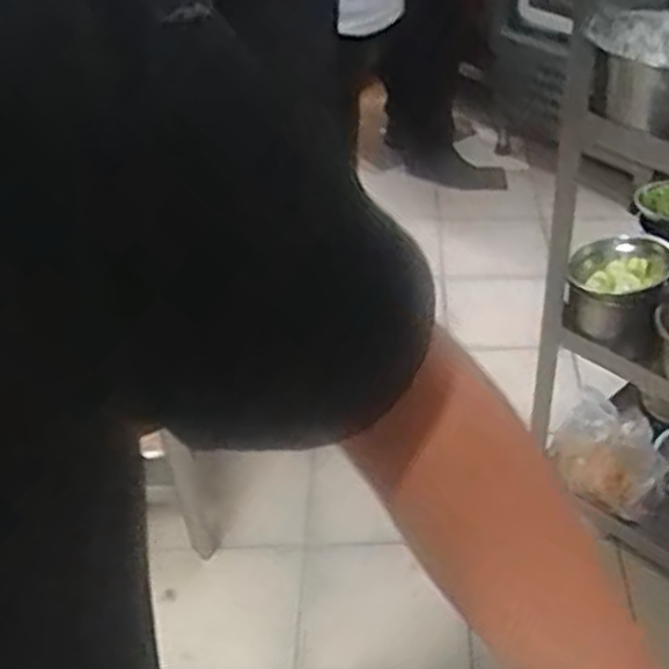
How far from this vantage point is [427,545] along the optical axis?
0.363 metres

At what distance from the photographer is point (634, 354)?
4.314 feet

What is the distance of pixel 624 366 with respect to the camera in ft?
4.393

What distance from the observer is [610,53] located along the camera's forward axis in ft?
3.727

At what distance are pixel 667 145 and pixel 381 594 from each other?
3.017 feet

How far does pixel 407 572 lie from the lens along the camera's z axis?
63.01 inches

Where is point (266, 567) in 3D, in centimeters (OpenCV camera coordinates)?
(-12.5, 43.8, 163.9)

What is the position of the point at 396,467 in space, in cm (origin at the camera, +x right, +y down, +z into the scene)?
(2.6, 5.5, 36.2)

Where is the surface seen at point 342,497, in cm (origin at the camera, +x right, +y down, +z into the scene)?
(1.6, 32.0, 171.4)

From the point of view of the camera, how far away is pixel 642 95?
1.138 metres

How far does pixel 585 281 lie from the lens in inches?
53.14

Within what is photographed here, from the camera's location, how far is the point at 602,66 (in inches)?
45.49

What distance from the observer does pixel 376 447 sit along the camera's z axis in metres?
0.365
